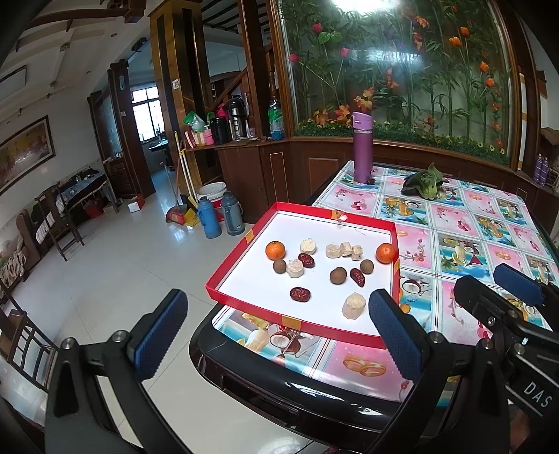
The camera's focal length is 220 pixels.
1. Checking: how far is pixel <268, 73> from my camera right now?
1391 millimetres
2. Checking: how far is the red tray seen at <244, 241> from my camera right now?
366 millimetres
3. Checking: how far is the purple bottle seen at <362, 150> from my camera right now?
562 millimetres
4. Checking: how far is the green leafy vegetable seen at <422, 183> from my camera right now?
474 millimetres
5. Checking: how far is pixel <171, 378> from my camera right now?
797 millimetres
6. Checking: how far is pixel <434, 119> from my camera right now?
987 millimetres
